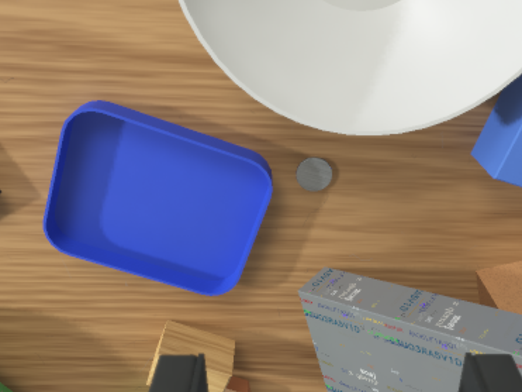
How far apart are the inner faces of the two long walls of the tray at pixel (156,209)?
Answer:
Around 3.4 in.
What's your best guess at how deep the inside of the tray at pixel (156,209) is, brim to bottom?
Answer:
Around 0.5 in.
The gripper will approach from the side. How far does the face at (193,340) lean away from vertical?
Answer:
Around 0°.
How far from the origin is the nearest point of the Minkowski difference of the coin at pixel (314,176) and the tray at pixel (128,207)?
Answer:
Around 0.5 in.
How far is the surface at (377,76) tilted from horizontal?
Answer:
Around 42°.
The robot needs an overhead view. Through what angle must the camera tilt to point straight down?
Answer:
Around 24°.
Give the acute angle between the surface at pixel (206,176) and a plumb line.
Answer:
Around 90°.
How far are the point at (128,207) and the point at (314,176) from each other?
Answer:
Around 4.2 in.
